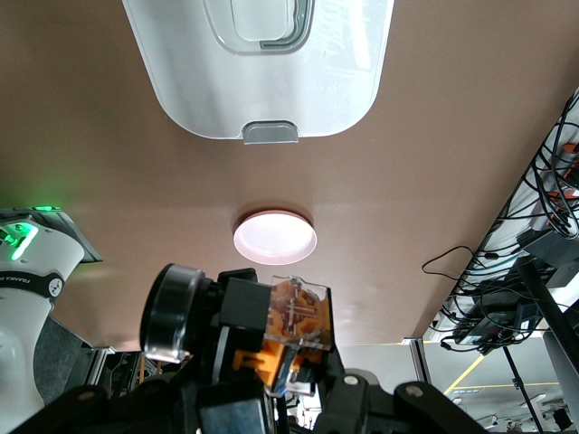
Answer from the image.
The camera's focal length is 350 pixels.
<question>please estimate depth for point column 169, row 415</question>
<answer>9.6cm.</answer>
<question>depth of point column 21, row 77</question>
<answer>49.6cm.</answer>
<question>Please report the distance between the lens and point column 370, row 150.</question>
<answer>61.9cm.</answer>
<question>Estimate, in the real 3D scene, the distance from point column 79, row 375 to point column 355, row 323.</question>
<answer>94.0cm.</answer>
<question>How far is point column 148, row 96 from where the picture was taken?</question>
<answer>52.1cm.</answer>
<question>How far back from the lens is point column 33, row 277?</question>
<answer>66.6cm.</answer>
